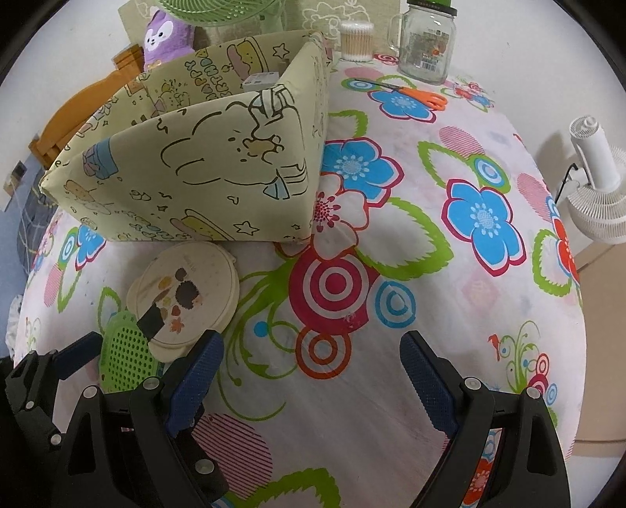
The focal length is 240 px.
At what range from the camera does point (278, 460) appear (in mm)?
99

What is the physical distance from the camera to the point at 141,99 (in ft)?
0.509

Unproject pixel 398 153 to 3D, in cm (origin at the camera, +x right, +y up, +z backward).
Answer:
(7.3, 9.6, -17.8)

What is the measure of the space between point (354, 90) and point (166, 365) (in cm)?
33.0

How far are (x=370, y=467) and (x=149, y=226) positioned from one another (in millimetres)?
198

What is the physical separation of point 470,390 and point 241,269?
13.6 centimetres

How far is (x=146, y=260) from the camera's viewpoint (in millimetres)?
156

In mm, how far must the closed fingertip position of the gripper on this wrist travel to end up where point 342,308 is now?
21

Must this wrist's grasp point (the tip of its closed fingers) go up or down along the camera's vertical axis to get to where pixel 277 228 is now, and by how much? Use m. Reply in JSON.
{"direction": "up", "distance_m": 0.057}

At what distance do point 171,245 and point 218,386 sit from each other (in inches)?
4.18

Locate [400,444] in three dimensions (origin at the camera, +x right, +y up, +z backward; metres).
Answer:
(0.048, -0.095, -0.097)

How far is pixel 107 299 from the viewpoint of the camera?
146mm

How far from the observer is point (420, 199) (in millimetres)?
157

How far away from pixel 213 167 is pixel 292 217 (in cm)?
4.6

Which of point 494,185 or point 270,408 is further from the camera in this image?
point 494,185

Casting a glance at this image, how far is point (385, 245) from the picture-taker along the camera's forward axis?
0.144 metres

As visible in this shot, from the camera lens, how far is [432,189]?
160 millimetres

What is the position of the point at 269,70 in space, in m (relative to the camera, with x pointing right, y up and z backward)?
(-0.036, 0.168, -0.152)

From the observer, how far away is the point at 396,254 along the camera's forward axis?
0.463ft

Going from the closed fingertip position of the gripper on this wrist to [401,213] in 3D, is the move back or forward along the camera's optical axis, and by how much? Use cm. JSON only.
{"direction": "forward", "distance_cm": 2.4}

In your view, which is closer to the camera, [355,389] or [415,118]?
[355,389]

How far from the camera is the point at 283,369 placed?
12.0 cm

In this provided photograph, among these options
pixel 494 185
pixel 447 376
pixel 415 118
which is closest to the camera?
pixel 447 376

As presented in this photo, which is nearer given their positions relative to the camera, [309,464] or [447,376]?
[447,376]

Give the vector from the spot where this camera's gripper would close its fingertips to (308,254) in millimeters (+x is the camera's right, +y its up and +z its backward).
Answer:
(-3, 45, -17)

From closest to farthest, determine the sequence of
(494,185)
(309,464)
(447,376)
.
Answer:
1. (447,376)
2. (309,464)
3. (494,185)
